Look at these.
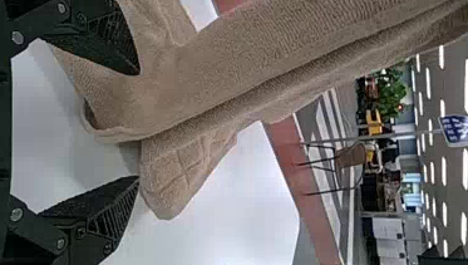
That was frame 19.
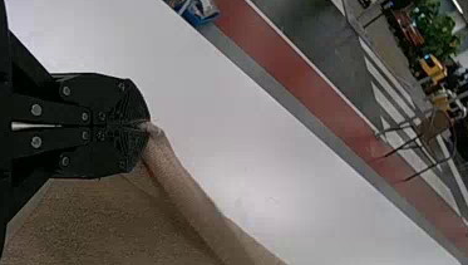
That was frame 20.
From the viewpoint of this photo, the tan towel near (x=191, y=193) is three hundred seven millimetres away.
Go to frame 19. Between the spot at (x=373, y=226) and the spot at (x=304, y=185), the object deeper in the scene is the spot at (x=373, y=226).
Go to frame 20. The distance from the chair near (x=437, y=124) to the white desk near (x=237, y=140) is three thousand seven hundred twenty-three millimetres.
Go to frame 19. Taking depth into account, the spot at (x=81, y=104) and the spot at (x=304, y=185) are three thousand four hundred seventy-seven millimetres apart.
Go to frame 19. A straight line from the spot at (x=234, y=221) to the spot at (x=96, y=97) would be two hundred eighty-nine millimetres long.
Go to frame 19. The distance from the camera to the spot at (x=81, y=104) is two hundred thirty-three millimetres.
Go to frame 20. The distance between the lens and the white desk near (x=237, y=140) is four hundred eleven millimetres.
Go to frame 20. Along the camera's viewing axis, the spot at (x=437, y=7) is six thousand seven hundred twenty-two millimetres out.
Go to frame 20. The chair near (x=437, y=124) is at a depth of three thousand two hundred six millimetres.
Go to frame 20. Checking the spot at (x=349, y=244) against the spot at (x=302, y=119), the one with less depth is the spot at (x=349, y=244).
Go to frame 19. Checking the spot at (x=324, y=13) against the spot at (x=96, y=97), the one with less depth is the spot at (x=324, y=13).
